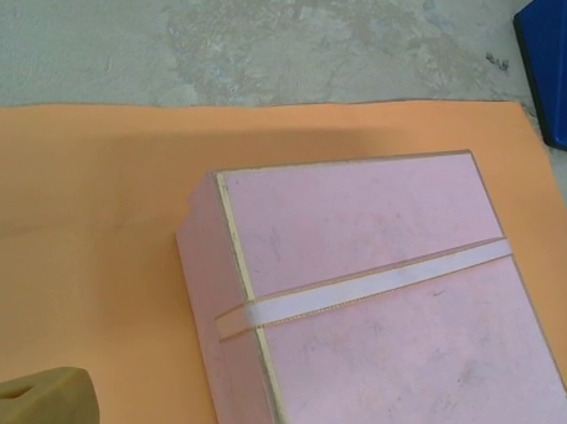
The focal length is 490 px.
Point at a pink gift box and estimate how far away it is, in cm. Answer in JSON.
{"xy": [380, 366], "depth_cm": 18.9}
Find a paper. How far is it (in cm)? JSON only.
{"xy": [61, 210], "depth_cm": 21.6}
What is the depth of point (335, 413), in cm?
17.4
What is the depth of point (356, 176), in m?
0.22
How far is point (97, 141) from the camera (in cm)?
23.5
